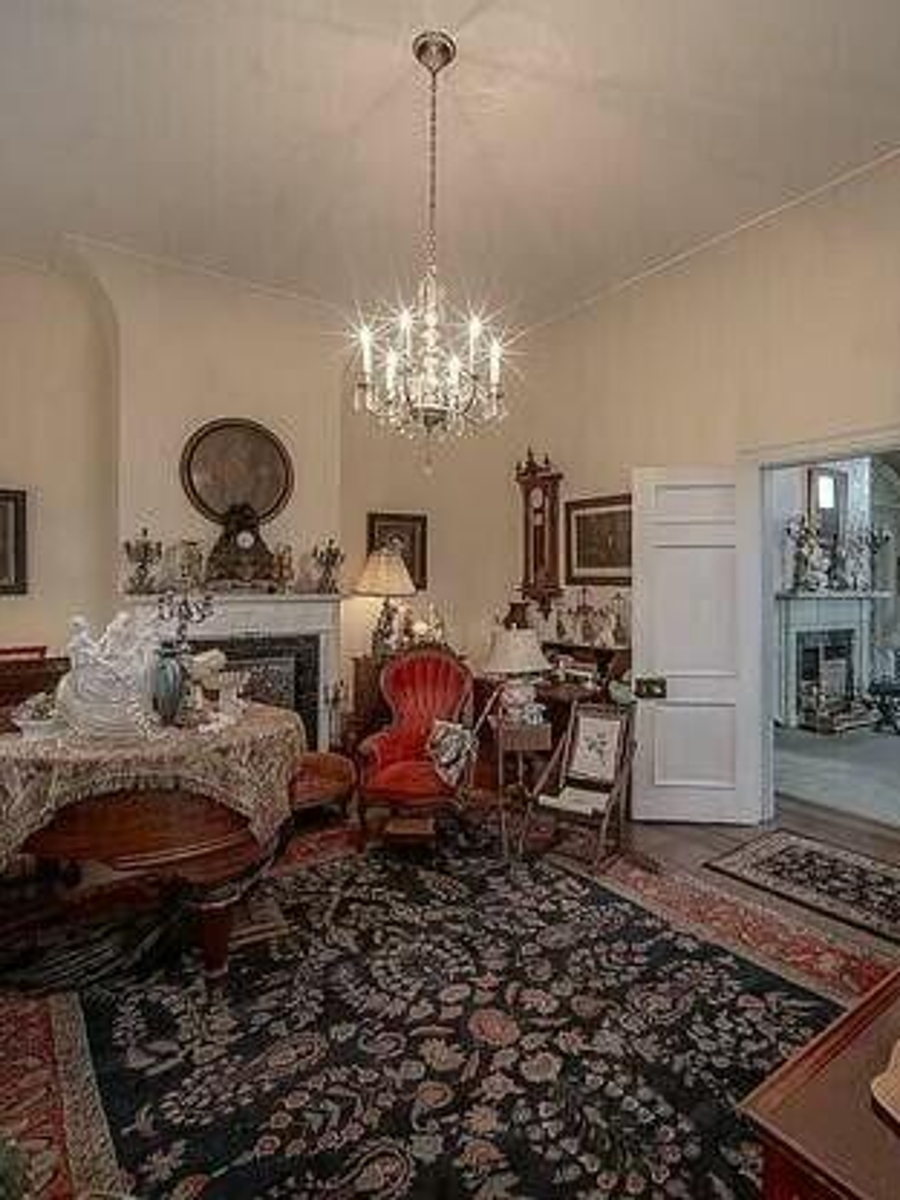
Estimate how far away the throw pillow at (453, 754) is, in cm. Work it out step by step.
Endpoints: (452, 721), (452, 787)
True size ≈ 36.6 cm
Apparent size = 787 - 721 = 66 px
Focal length ≈ 690 px
Distance from the camera = focal length · true size / apparent size = 690 · 36.6 / 66 = 382.6 cm
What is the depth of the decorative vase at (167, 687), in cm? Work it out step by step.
Endpoints: (171, 641), (168, 725)
True size ≈ 31.8 cm
Apparent size = √((171 - 168)² + (725 - 641)²) = 84 px
Distance from the camera = focal length · true size / apparent size = 690 · 31.8 / 84 = 261.2 cm
